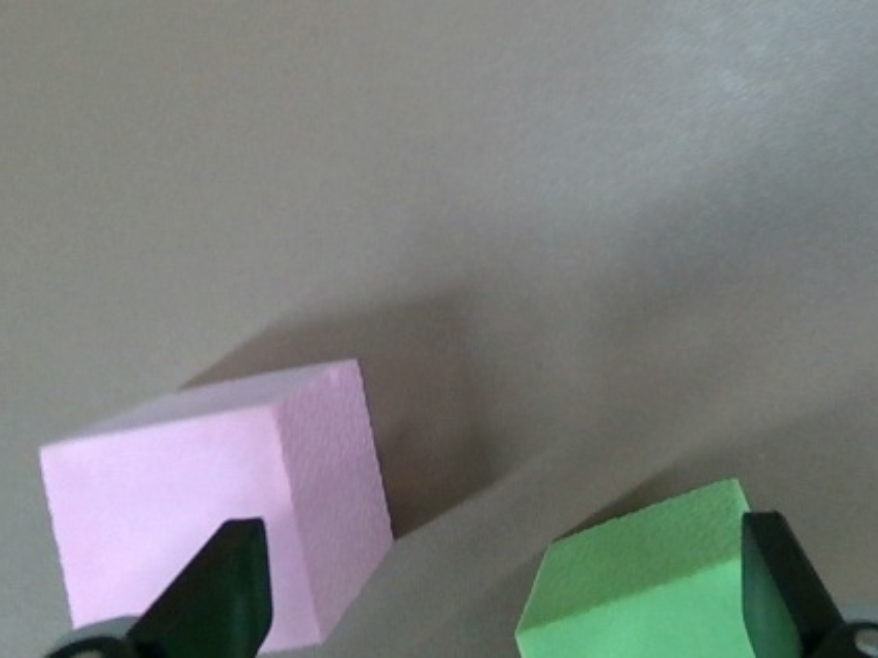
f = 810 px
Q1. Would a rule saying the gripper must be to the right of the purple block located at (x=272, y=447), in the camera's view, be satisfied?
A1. yes

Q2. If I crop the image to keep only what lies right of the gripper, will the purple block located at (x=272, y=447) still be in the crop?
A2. no

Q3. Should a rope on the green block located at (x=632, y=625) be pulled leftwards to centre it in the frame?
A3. yes

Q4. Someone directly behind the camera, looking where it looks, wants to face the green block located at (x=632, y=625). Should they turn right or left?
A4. right

